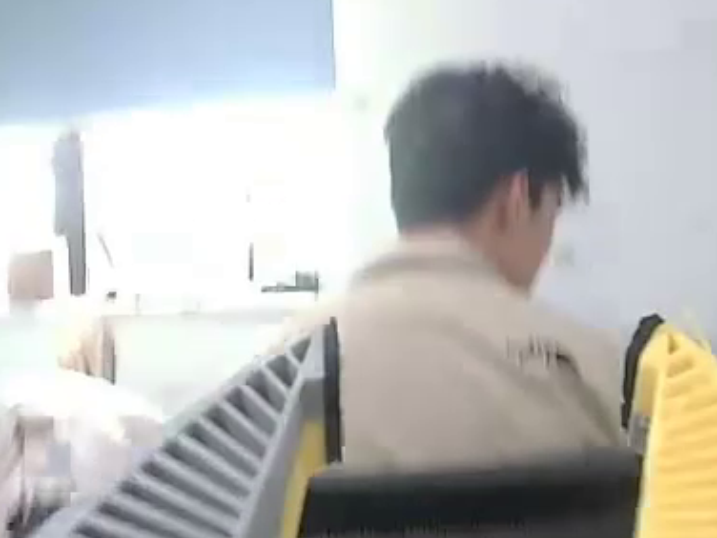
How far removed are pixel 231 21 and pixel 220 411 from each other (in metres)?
1.90

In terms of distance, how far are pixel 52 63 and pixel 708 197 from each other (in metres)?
1.49

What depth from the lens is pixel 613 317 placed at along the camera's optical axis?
1.71 meters

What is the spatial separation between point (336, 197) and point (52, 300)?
0.72m

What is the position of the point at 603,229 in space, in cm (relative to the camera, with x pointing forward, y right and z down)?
(170.5, 49.2, -7.8)

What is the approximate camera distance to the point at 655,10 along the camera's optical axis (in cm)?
163.3

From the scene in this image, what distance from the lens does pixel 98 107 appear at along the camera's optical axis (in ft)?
6.59

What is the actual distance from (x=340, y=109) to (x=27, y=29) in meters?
0.80

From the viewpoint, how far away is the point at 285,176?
1905 millimetres

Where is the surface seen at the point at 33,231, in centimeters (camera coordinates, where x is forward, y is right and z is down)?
(208.2, -76.5, -9.0)

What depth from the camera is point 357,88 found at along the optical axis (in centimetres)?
182.4

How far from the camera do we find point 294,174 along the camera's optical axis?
6.228ft

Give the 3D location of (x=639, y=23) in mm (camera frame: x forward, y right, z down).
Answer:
(1645, 555, -483)

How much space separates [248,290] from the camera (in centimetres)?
194.6

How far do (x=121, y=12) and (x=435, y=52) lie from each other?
744 mm

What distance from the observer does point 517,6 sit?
5.634ft

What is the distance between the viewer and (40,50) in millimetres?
2035

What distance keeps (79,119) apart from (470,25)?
934 millimetres
